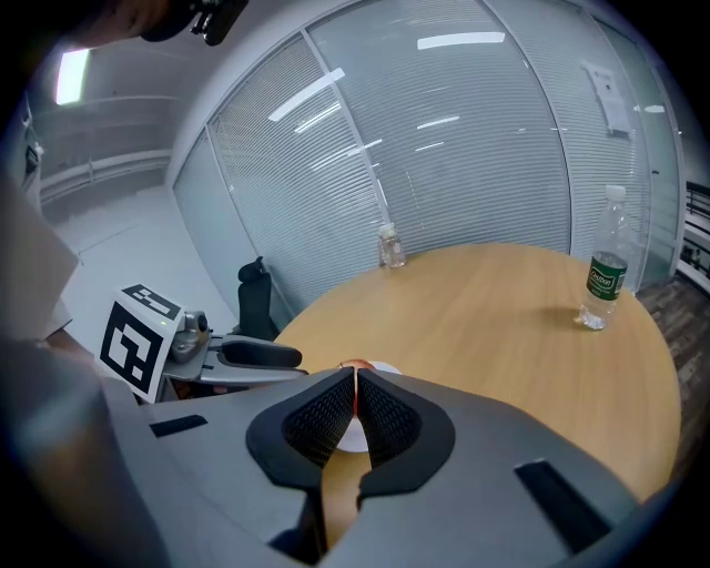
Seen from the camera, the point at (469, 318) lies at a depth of 11.5 in.
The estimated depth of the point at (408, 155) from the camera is 26.1 in.
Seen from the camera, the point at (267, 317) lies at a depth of 41.1 in.
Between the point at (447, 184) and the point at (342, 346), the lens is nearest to the point at (342, 346).
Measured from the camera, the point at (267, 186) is 37.1 in away.
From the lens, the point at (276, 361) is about 7.6 in away.
